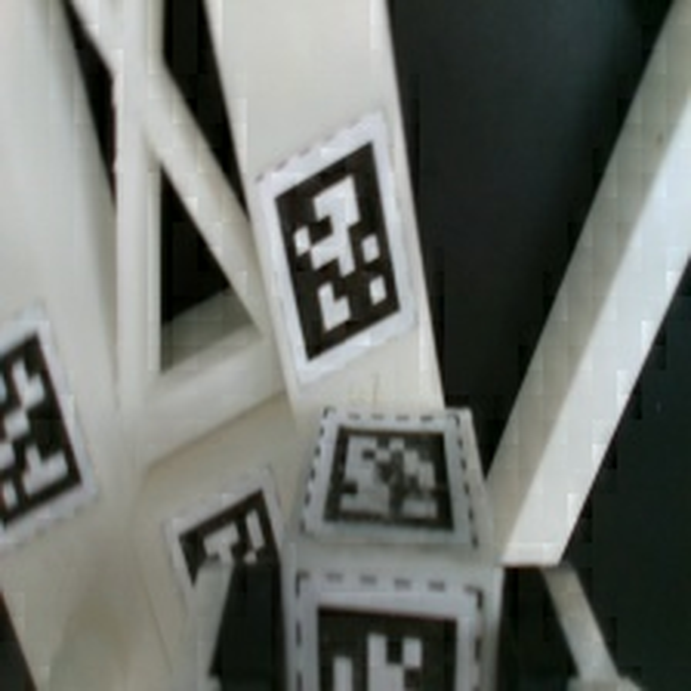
Prompt: By how much does the camera's distance to the point at x=544, y=269 exceed its distance to the point at x=26, y=643 (millimetres)? Tell me briefly.
Response: 85mm.

Prompt: By how much does the camera's distance to the point at x=257, y=78 exceed its distance to the point at x=353, y=637 (millimetres)? Tell me briefly.
Response: 21mm.

Prompt: Need depth of the point at x=208, y=192 from the camera. Answer in millimetres. Tell me briefly.
Response: Roughly 101mm from the viewpoint.

